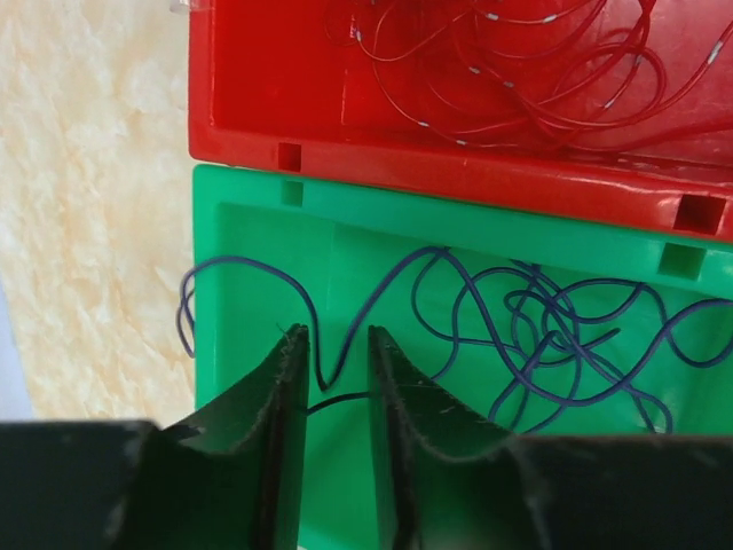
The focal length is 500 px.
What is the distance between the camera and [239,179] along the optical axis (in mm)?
135

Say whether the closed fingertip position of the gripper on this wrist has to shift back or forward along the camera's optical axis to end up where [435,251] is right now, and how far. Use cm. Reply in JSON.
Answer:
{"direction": "forward", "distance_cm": 4.6}

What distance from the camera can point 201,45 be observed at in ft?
0.419

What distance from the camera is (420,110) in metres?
0.183

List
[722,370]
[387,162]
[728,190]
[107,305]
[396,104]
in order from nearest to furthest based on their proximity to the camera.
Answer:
[728,190] < [387,162] < [722,370] < [396,104] < [107,305]

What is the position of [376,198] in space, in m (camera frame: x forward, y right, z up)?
(0.121, 0.002, 0.019)

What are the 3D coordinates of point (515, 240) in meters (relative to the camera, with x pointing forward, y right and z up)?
(0.110, 0.033, 0.008)

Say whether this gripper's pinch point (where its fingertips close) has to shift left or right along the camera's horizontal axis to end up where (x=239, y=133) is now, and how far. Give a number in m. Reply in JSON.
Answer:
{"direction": "left", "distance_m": 0.025}

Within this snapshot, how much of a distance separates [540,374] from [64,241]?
278 mm

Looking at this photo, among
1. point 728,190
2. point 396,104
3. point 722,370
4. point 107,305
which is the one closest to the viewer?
point 728,190

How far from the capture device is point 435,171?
0.112m

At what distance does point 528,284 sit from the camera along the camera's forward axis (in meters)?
0.184

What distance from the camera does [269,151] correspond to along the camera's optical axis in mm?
127

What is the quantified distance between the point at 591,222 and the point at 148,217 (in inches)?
8.94

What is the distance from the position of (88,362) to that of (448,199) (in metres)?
0.294

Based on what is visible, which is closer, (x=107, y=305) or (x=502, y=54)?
(x=502, y=54)

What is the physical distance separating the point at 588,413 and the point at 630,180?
12.1 centimetres

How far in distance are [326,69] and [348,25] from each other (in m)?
0.020

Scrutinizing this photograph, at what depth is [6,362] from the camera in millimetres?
359

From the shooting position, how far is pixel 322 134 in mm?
138

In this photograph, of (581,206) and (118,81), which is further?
(118,81)

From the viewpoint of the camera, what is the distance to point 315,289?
21.0 centimetres

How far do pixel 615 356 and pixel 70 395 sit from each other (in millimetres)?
339

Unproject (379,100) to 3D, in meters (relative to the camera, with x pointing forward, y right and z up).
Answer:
(0.187, 0.005, 0.066)

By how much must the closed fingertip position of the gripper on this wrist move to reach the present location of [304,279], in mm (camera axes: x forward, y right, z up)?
(49, -16, 18)

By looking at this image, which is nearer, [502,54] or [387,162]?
[387,162]

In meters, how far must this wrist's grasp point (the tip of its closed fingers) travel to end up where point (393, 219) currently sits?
0.046
